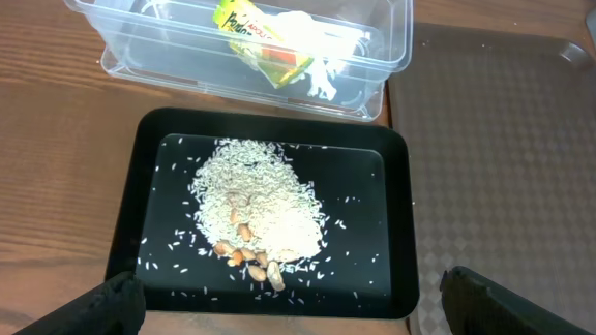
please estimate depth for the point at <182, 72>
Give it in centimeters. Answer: roughly 37.0 centimeters
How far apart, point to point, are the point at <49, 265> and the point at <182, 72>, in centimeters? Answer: roughly 23.1 centimeters
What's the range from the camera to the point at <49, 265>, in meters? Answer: roughly 0.303 meters
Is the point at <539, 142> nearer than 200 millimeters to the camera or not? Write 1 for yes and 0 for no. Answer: 0
